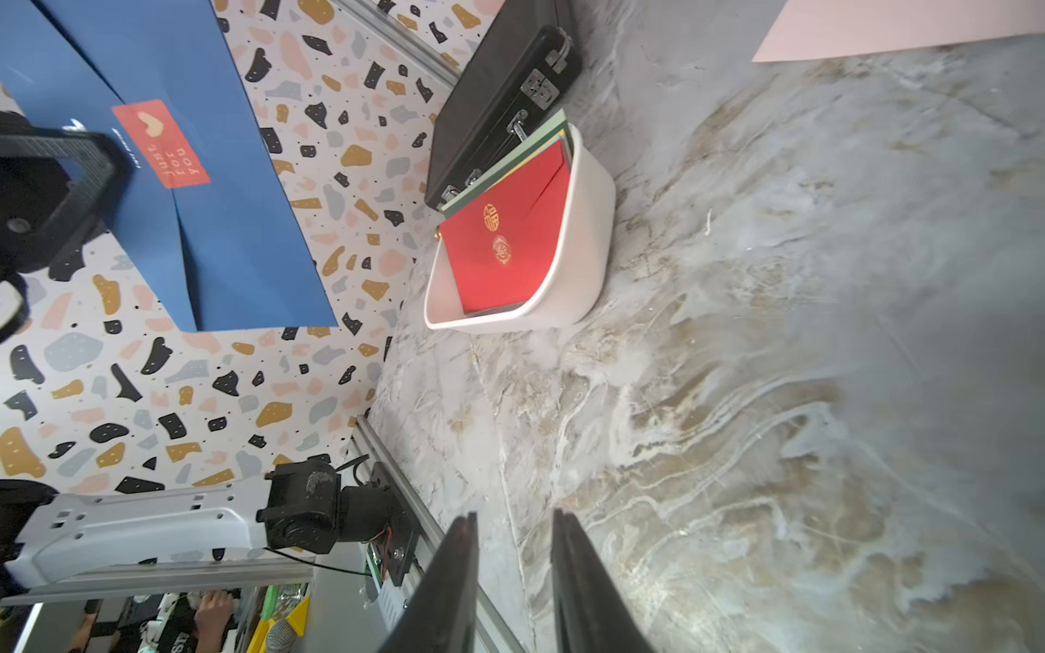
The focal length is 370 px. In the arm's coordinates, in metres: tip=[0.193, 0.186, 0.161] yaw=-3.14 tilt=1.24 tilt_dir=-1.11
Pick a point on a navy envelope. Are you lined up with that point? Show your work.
Navy envelope: pixel (212, 241)
Spot straight below the gripper: (763, 548)
Error right in the picture ≈ -0.142 m
Error up in the picture ≈ 0.137 m
Picture right, in the arm's axes = (cos(yaw), sin(yaw)) = (cos(-3.14), sin(-3.14)) = (-1.000, -0.002)
Picture up, in the arm's axes = (-sin(yaw), cos(yaw)) = (0.002, -1.000)
Move = error right × picture right + error up × picture up = -0.142 × (-1.000, -0.002) + 0.137 × (0.002, -1.000) = (0.142, -0.137) m
Target = tip + move = (0.193, 0.186) + (0.142, -0.137) = (0.335, 0.049) m
Distance to move = √(0.142² + (-0.137)²) = 0.197 m
Lined up (within 0.02 m)? 0.197 ≥ 0.02, so no
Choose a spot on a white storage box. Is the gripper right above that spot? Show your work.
White storage box: pixel (564, 297)
Spot straight below the gripper: (763, 548)
Error right in the picture ≈ -0.072 m
Error up in the picture ≈ 0.154 m
Picture right, in the arm's axes = (cos(yaw), sin(yaw)) = (cos(-3.14), sin(-3.14)) = (-1.000, -0.002)
Picture up, in the arm's axes = (-sin(yaw), cos(yaw)) = (0.002, -1.000)
Move = error right × picture right + error up × picture up = -0.072 × (-1.000, -0.002) + 0.154 × (0.002, -1.000) = (0.072, -0.154) m
Target = tip + move = (0.193, 0.186) + (0.072, -0.154) = (0.265, 0.032) m
Distance to move = √(0.072² + (-0.154)²) = 0.170 m
Lined up (within 0.02 m)? 0.170 ≥ 0.02, so no
